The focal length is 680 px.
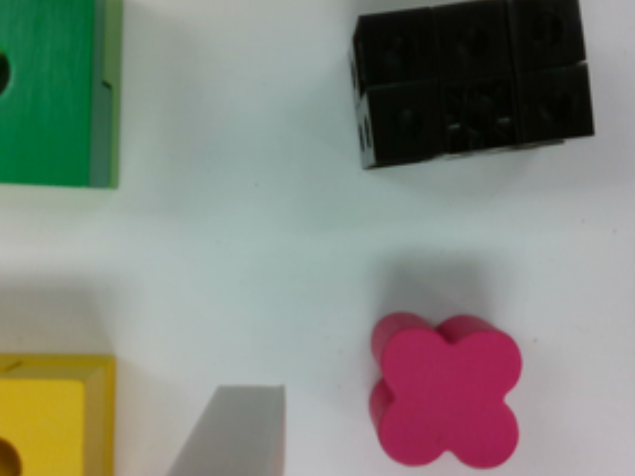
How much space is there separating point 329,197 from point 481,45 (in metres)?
0.066

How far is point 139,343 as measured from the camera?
217 millimetres

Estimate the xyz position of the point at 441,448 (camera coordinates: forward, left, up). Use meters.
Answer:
(0.196, -0.035, -0.059)

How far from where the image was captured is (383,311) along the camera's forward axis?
0.715 feet

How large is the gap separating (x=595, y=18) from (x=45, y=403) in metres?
0.198

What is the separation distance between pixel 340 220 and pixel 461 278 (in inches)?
1.68

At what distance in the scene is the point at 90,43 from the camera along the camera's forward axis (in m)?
0.184

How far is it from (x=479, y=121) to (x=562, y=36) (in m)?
0.030

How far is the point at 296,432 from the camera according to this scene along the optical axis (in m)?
0.219

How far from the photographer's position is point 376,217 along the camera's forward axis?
0.709 feet

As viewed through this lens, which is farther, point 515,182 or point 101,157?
point 515,182

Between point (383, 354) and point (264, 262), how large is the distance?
1.91 inches

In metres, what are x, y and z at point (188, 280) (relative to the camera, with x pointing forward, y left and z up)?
(0.216, 0.040, -0.013)

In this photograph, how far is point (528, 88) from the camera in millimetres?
179

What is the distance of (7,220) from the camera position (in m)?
0.214

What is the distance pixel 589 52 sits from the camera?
21.5cm

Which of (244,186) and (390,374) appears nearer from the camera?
(390,374)

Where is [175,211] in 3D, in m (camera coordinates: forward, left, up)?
(0.215, 0.044, 0.008)

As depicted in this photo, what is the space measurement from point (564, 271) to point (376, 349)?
0.216ft

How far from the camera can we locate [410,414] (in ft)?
0.639
